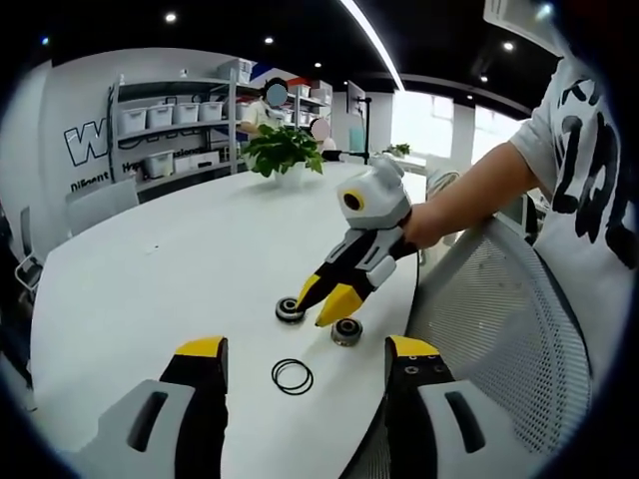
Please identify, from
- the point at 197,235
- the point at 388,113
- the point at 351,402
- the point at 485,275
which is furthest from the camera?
the point at 388,113

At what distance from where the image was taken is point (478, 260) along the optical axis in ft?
0.81

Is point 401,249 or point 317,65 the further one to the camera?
point 317,65

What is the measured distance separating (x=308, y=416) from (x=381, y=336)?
15.1 centimetres

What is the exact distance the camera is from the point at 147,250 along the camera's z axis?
43.5 centimetres

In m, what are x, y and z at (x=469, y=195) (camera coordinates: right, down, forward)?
(0.217, -0.068, 0.235)

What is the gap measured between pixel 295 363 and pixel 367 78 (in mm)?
5554

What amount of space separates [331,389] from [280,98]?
1.86 metres

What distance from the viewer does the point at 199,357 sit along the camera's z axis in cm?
7.8

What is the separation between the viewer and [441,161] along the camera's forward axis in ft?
13.57

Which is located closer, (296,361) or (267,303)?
(296,361)

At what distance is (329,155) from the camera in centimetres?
189.8

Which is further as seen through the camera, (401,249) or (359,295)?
(401,249)

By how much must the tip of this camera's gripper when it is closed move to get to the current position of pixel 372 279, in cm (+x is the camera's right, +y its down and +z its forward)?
(5.2, -2.3, 8.1)

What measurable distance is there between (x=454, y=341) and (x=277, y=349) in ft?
0.76

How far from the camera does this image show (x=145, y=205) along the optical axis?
0.80 meters

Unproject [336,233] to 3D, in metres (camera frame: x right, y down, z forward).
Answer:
(0.056, -0.027, 0.549)

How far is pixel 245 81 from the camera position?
205.1cm

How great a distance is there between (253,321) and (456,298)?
30.5 cm

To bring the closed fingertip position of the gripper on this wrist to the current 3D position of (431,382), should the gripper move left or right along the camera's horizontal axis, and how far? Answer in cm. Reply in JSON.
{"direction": "right", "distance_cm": 4.1}

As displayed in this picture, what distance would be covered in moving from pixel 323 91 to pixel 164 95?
305.0cm

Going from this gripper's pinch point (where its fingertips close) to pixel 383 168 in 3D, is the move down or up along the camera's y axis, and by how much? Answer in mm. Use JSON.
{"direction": "up", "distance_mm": 140}

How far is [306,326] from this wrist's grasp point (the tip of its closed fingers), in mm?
179

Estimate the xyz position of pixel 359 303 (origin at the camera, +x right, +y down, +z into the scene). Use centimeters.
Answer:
(4.3, 5.9, 19.7)

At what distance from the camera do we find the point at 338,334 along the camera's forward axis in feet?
0.83

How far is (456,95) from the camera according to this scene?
10.476 ft

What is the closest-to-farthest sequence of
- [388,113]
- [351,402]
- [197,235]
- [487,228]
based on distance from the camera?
1. [351,402]
2. [487,228]
3. [197,235]
4. [388,113]
